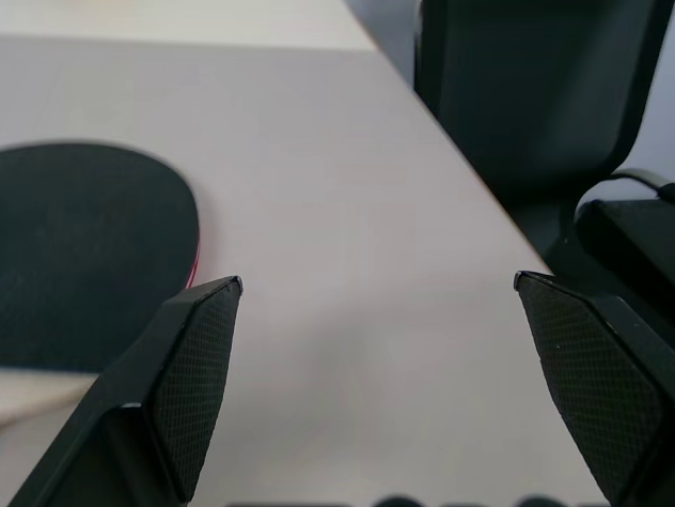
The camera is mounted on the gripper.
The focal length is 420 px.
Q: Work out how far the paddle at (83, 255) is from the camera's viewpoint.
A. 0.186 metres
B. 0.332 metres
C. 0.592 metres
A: A
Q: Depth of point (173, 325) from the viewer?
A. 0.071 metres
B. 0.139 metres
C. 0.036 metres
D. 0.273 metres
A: A
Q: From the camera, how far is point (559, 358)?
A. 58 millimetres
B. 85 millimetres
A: B
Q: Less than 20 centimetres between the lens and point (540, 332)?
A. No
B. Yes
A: B
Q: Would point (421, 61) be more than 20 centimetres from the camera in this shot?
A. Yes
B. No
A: A
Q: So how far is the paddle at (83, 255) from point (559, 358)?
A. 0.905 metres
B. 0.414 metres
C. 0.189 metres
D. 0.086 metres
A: C
